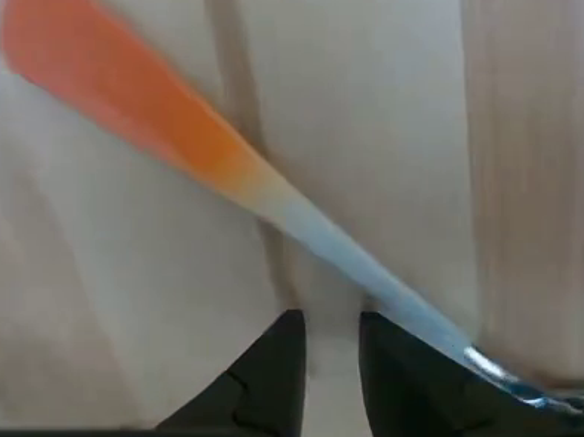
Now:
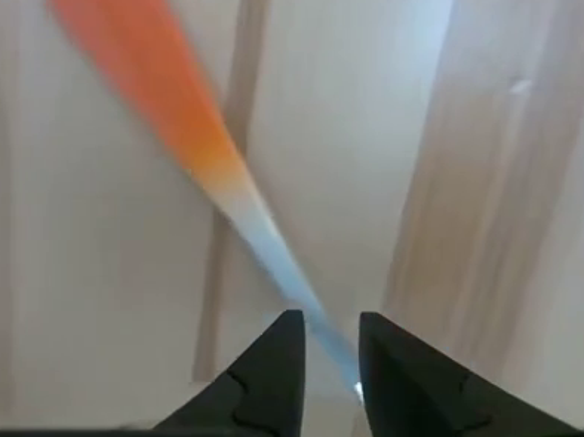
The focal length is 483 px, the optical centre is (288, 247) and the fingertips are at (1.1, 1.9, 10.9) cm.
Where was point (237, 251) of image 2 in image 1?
[295, 246]
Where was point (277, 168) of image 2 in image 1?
[310, 157]
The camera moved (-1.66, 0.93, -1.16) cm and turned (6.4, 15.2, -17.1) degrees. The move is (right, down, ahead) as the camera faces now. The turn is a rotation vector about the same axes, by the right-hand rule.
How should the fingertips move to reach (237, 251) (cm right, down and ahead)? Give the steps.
Same point in image 1: (295, 246)
Lens distortion: small
Without the rotation = (295, 246) rotated by (-6.4, -15.2, 17.1) degrees = (157, 283)
Disparity in x = 157 - 237 = -80 px
Pixels from centre = 157 - 288 = -131 px
Depth = (focal length * move right - pixels from centre * move ahead) / disparity = (483 * (-1.66) - (-131) * (-1.16)) / (-80) = (-801.78 - 151.96) / (-80) = -953.74 / (-80) = 11.9 cm
Right of the camera = (x - centre x) * depth / focal length = (237 - 288) * 11.9 / 483 = -1.3 cm
Down from the camera = (y - centre y) * depth / focal length = (251 - 247) * 11.9 / 483 = 0.1 cm
Offset = (right, down, depth) - fingertips = (-1.3, 0.1, 11.9) - (1.1, 1.9, 10.9) = (-2.4, -1.8, 1.0) cm
Between the fingers? no
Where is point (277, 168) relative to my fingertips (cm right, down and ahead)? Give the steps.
Same point in image 1: (310, 157)
Lens distortion: small
Without the rotation = (310, 157) rotated by (-6.4, -15.2, 17.1) degrees = (200, 202)
Disparity in x = 200 - 277 = -77 px
Pixels from centre = 200 - 288 = -88 px
Depth = (focal length * move right - pixels from centre * move ahead) / disparity = (483 * (-1.66) - (-88) * (-1.16)) / (-77) = (-801.78 - 102.08) / (-77) = -903.86 / (-77) = 11.7 cm
Right of the camera = (x - centre x) * depth / focal length = (277 - 288) * 11.7 / 483 = -0.3 cm
Down from the camera = (y - centre y) * depth / focal length = (168 - 247) * 11.7 / 483 = -1.9 cm
Offset = (right, down, depth) - fingertips = (-0.3, -1.9, 11.7) - (1.1, 1.9, 10.9) = (-1.4, -3.8, 0.8) cm
Between the fingers? no
